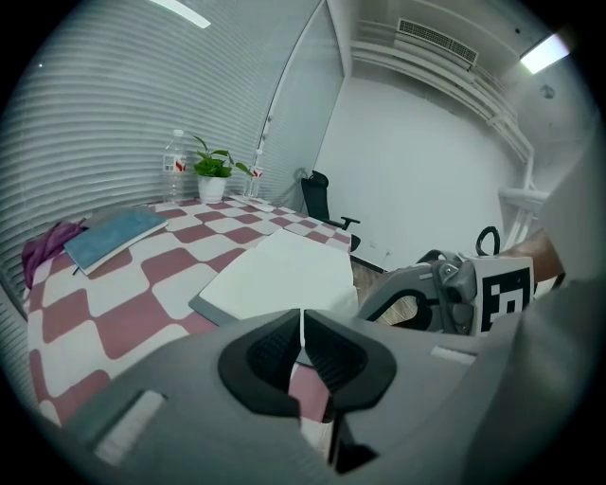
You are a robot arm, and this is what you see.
front-most of the spot at pixel (377, 213), the spot at pixel (293, 306): spot at pixel (293, 306)
front-most of the spot at pixel (371, 206), the spot at pixel (310, 235): spot at pixel (310, 235)
front-most of the spot at pixel (302, 169), the spot at pixel (357, 212): spot at pixel (302, 169)
camera depth of the spot at pixel (409, 193) (meters): 1.57
Euclidean distance the spot at pixel (293, 306) to the spot at pixel (310, 235) (meters): 0.28
